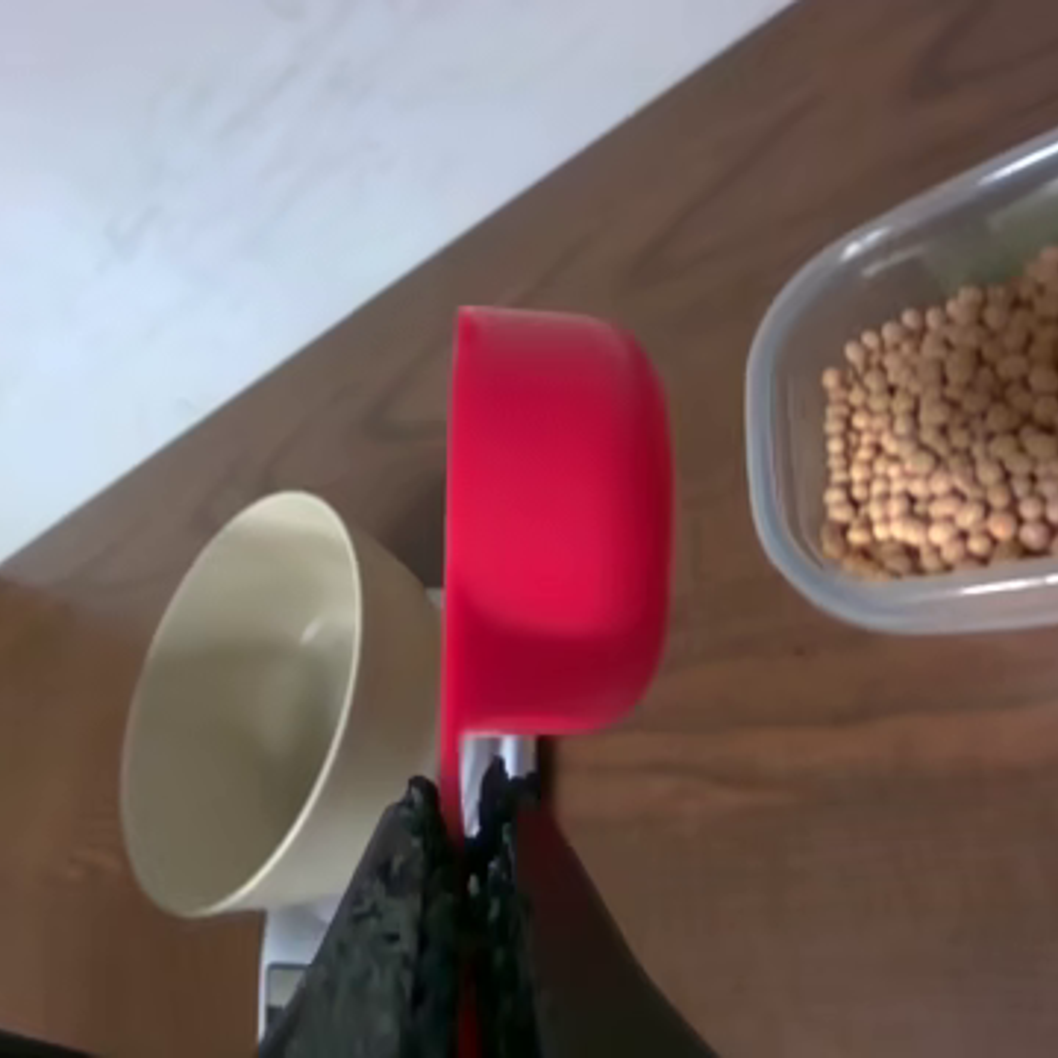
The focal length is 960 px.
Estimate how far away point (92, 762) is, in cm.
69.6
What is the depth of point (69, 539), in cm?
92.4
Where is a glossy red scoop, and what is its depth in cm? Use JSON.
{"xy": [559, 474], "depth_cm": 8.9}
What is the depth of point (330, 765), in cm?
30.6
